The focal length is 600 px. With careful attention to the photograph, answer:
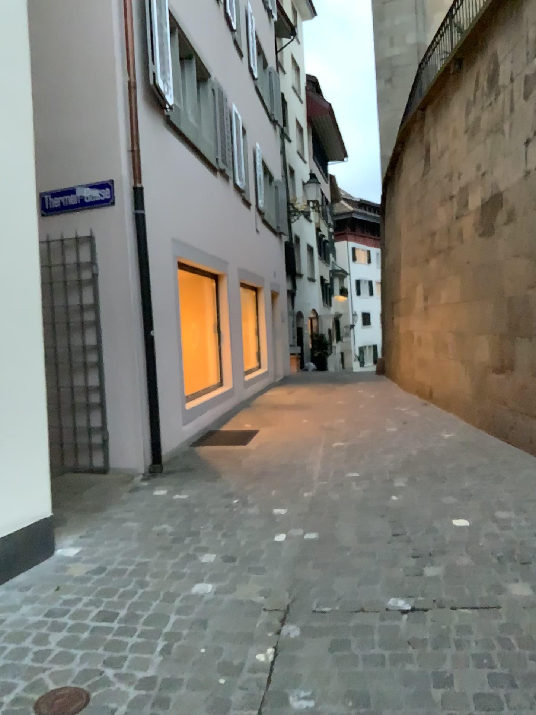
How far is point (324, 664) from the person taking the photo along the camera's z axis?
227 cm

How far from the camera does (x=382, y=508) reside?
13.0 ft

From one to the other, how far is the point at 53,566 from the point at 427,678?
1.98 metres

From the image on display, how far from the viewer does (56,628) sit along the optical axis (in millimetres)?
2561

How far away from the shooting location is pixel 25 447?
3195 mm

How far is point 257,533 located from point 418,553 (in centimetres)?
99

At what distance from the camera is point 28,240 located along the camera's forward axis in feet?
10.5

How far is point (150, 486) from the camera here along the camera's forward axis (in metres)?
4.77

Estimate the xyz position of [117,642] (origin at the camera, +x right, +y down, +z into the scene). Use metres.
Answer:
(-0.62, 1.20, 2.46)

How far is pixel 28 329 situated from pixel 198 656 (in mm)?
1858

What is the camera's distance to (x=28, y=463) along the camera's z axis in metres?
3.20

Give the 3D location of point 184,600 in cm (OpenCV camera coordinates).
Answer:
(-39, 118, 282)

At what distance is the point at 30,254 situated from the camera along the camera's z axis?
3.21 meters

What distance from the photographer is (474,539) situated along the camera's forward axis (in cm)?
332

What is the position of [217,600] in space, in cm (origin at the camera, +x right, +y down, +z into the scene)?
(-23, 118, 282)

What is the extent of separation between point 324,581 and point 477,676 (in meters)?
0.96

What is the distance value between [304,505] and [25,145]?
2.84m
